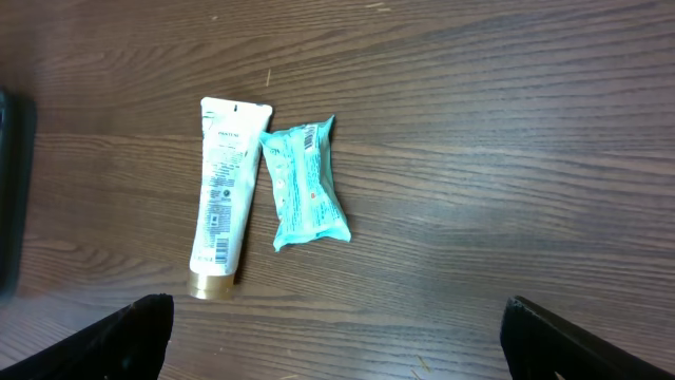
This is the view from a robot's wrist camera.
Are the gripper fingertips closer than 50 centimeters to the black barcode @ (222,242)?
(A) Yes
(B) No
A
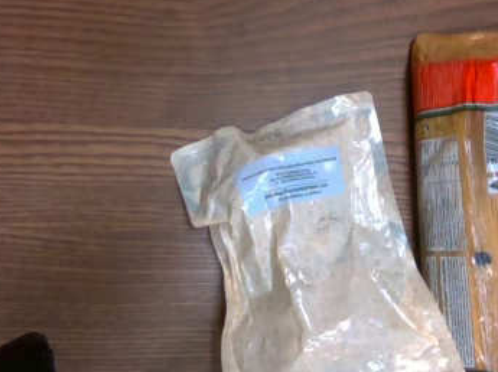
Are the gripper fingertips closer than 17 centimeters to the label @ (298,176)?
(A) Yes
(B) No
B
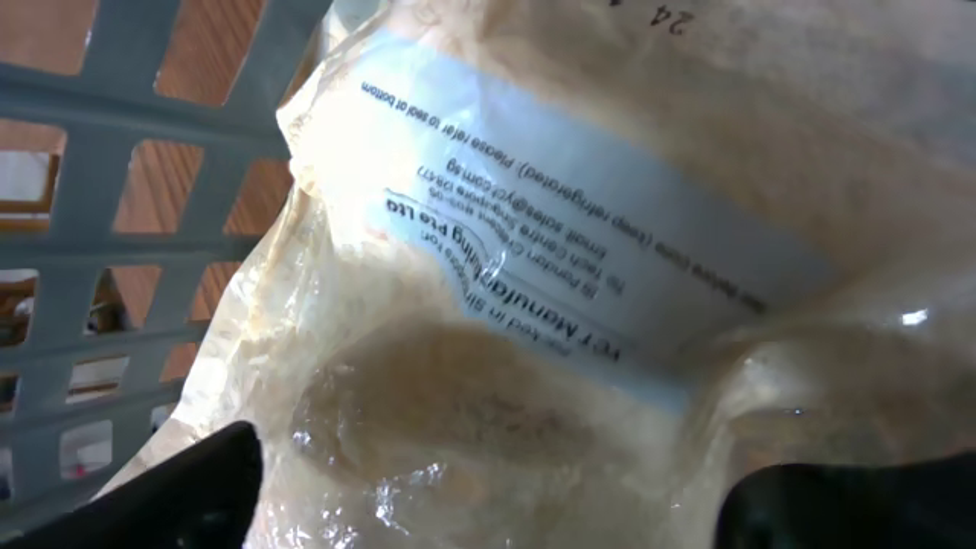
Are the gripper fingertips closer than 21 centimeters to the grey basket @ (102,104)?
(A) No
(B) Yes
B
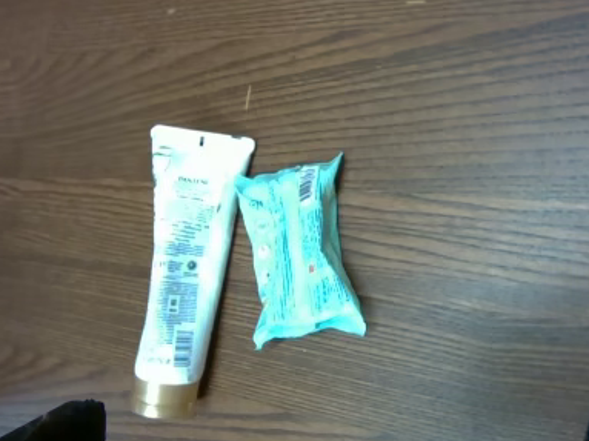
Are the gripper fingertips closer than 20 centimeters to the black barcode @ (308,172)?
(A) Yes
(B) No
B
